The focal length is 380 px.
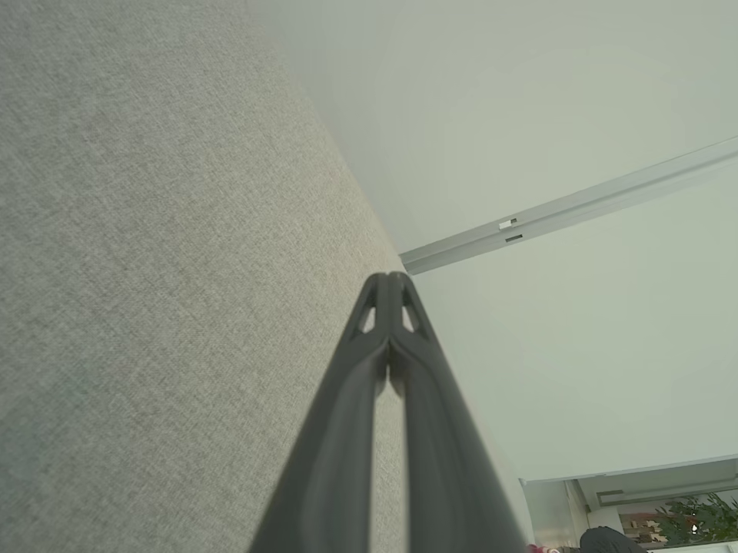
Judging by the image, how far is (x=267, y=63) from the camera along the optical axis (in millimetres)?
292

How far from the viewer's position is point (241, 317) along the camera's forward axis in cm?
18.7

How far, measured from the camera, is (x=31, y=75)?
133 millimetres

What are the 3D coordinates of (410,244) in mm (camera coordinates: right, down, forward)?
(85, -63, 747)

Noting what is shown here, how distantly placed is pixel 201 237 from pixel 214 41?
0.148 m

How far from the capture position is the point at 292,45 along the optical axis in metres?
0.569

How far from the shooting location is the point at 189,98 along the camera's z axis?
0.660 ft

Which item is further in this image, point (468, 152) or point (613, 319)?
point (613, 319)

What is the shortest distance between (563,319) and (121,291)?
815 millimetres

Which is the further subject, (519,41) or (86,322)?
(519,41)

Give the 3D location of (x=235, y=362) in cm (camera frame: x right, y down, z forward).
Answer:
(-6.1, 4.0, 17.7)

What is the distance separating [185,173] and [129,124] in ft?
0.101

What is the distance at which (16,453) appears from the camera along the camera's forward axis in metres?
0.104

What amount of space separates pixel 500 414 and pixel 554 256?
0.557 m

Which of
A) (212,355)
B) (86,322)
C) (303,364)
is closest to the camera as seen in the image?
(86,322)

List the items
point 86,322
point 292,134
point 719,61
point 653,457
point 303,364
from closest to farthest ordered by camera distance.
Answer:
point 86,322
point 303,364
point 292,134
point 719,61
point 653,457

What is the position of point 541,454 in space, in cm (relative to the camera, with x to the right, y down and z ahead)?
(52.8, 54.2, 114.0)

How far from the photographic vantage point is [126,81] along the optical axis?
0.169m

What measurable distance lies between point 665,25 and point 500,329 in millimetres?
595

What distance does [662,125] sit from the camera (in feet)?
1.674

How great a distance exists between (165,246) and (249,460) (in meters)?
0.100

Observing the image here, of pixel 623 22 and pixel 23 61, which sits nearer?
pixel 23 61

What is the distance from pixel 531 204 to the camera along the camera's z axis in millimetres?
635
